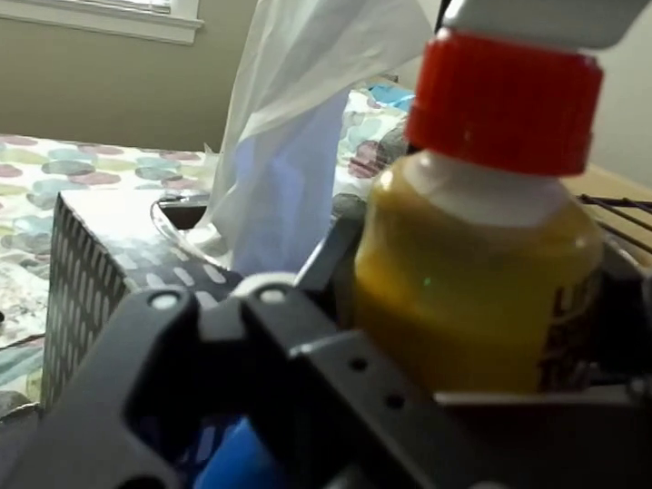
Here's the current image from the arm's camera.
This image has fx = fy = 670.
(1) Would you mind estimating how wide the red collar is?
(1) 1 centimeter
(2) 2 centimeters
Solution: 2
(2) how long is the red collar actually, not in the image
(1) 3 centimeters
(2) 2 centimeters
(3) 1 centimeter
(4) 6 centimeters
Solution: 1
(3) What distance is the red collar from the camera at?
(1) 6 centimeters
(2) 12 centimeters
(3) 4 centimeters
(4) 21 centimeters
Solution: 2
